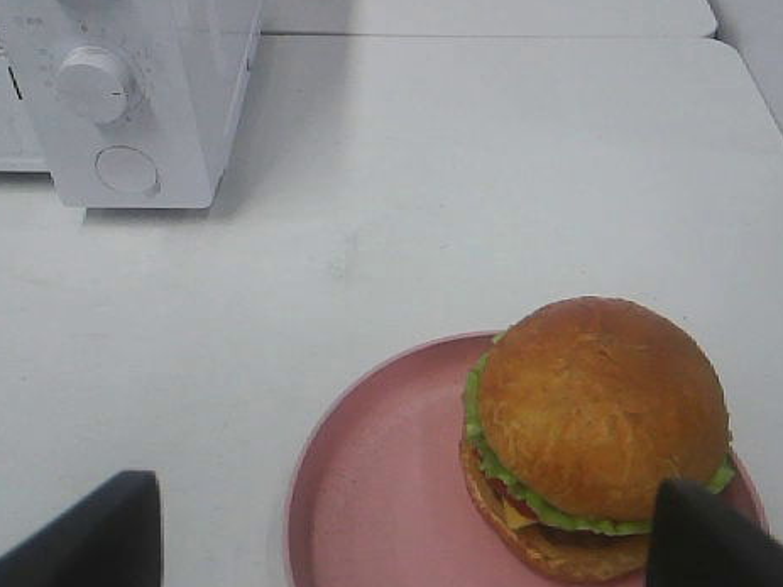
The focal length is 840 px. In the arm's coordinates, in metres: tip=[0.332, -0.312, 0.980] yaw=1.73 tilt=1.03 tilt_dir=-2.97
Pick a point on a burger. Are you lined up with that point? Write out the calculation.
Burger: pixel (594, 403)
Where the gripper would land if it went straight down: below the image
Error right in the image: about 0.070 m
Error up in the image: about 0.120 m
Image right, in the arm's axes = (cos(yaw), sin(yaw)) = (cos(1.73), sin(1.73)) = (-0.159, 0.987)
Image up, in the arm's axes = (-sin(yaw), cos(yaw)) = (-0.987, -0.159)
Move = error right * image right + error up * image up = 0.070 * (-0.159, 0.987) + 0.120 * (-0.987, -0.159) = (-0.130, 0.050) m
New position = tip + move = (0.332, -0.312) + (-0.130, 0.050) = (0.202, -0.262) m
Distance to move = sqrt((-0.130)^2 + 0.050^2) = 0.139 m
Lined up (within 0.02 m)? 0.139 >= 0.02, so no
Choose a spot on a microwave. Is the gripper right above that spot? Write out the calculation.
Microwave: pixel (87, 61)
Where the gripper would land if it went straight down: below the image
Error right in the image: about -0.164 m
Error up in the image: about 0.322 m
Image right, in the arm's axes = (cos(yaw), sin(yaw)) = (cos(1.73), sin(1.73)) = (-0.159, 0.987)
Image up, in the arm's axes = (-sin(yaw), cos(yaw)) = (-0.987, -0.159)
Move = error right * image right + error up * image up = -0.164 * (-0.159, 0.987) + 0.322 * (-0.987, -0.159) = (-0.292, -0.213) m
New position = tip + move = (0.332, -0.312) + (-0.292, -0.213) = (0.040, -0.525) m
Distance to move = sqrt((-0.292)^2 + (-0.213)^2) = 0.361 m
Lined up (within 0.02 m)? 0.361 >= 0.02, so no
